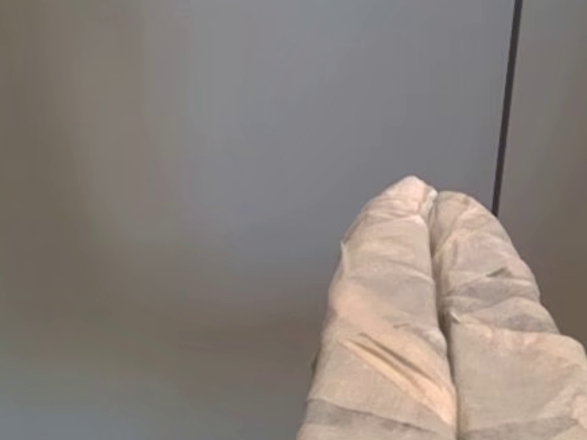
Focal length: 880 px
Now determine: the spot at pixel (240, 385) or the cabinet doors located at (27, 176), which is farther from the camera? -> spot at pixel (240, 385)
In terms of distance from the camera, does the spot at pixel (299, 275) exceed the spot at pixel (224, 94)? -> yes
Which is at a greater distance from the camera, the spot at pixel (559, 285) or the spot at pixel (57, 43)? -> spot at pixel (559, 285)
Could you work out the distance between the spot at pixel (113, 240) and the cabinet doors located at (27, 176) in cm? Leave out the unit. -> 6.9
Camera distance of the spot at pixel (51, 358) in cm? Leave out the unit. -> 65.7
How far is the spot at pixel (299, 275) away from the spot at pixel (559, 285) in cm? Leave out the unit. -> 18.9
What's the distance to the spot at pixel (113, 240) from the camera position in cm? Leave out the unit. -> 58.4
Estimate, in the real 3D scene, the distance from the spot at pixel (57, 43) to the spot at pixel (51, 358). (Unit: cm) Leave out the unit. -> 26.4
